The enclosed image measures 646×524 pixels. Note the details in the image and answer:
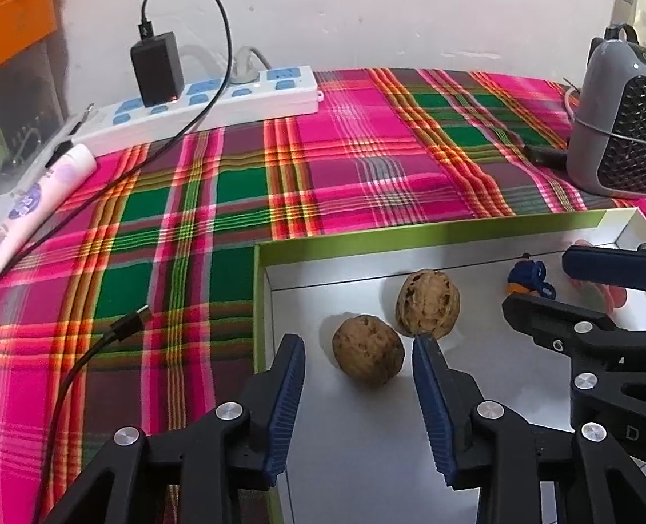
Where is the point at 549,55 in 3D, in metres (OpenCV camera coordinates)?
(0.373, -0.352, 0.428)

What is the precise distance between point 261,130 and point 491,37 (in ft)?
1.304

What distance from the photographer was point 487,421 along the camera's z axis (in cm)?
7.0

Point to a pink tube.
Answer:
[38, 202]

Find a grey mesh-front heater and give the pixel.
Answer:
(629, 125)

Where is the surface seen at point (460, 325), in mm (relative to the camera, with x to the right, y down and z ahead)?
(66, 31, 160)

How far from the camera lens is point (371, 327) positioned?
0.449ft

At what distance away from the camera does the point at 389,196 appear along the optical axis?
0.224 metres

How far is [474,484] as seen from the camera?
0.063m

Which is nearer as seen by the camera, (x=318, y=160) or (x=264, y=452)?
(x=264, y=452)

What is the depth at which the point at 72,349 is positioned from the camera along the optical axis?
0.515 feet

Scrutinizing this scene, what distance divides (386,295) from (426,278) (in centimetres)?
3.0

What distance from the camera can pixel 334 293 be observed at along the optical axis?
0.174 metres

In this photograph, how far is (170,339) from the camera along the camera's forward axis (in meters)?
0.162

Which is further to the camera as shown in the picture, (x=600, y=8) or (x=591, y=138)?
(x=600, y=8)

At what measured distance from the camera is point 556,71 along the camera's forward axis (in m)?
0.451

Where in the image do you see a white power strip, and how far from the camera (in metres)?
(257, 103), 0.290 metres

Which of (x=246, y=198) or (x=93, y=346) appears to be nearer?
(x=93, y=346)

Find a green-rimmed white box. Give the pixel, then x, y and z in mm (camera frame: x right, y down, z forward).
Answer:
(352, 240), at (13, -10, 156)

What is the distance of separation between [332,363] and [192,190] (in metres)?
0.162

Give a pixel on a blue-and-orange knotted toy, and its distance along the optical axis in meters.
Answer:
(527, 276), 0.153 meters

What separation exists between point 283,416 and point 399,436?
68 millimetres
